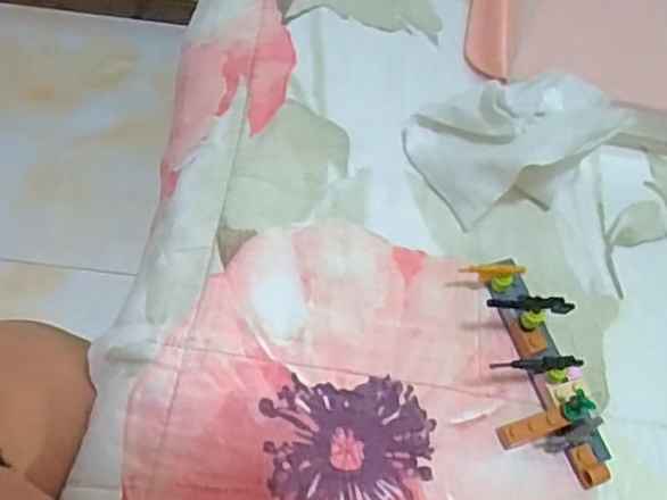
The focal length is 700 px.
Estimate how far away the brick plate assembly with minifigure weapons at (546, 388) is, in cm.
28.0
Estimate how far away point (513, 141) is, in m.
0.305
